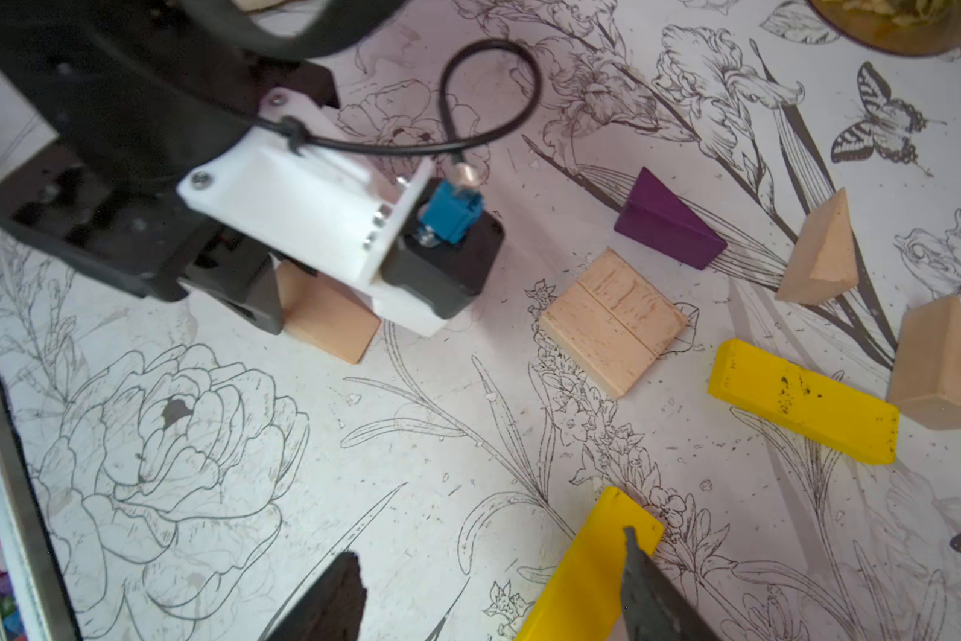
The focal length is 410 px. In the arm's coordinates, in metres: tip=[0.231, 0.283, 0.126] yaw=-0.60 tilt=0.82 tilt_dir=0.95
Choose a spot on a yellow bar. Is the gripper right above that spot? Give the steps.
Yellow bar: pixel (794, 397)
Going straight down, the gripper lands at: (486, 537)
Error right in the picture ≈ 0.163 m
Error up in the picture ≈ 0.065 m
Picture right, in the arm's axes = (cos(yaw), sin(yaw)) = (cos(-0.60), sin(-0.60)) = (0.825, -0.565)
Picture up, in the arm's axes = (-sin(yaw), cos(yaw)) = (0.565, 0.825)
Move = error right × picture right + error up × picture up = 0.163 × (0.825, -0.565) + 0.065 × (0.565, 0.825) = (0.171, -0.038) m
Target = tip + move = (0.231, 0.283) + (0.171, -0.038) = (0.402, 0.245) m
Length of the move = √(0.171² + (-0.038)²) = 0.175 m
Lined up (within 0.02 m)? 0.175 ≥ 0.02, so no
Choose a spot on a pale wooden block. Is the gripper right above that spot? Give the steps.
Pale wooden block: pixel (935, 384)
Going straight down, the gripper lands at: (486, 537)
Error right in the picture ≈ 0.227 m
Error up in the picture ≈ 0.068 m
Picture right, in the arm's axes = (cos(yaw), sin(yaw)) = (cos(-0.60), sin(-0.60)) = (0.825, -0.565)
Picture up, in the arm's axes = (-sin(yaw), cos(yaw)) = (0.565, 0.825)
Move = error right × picture right + error up × picture up = 0.227 × (0.825, -0.565) + 0.068 × (0.565, 0.825) = (0.226, -0.072) m
Target = tip + move = (0.231, 0.283) + (0.226, -0.072) = (0.457, 0.211) m
Length of the move = √(0.226² + (-0.072)²) = 0.237 m
Lined up (within 0.02 m)? 0.237 ≥ 0.02, so no
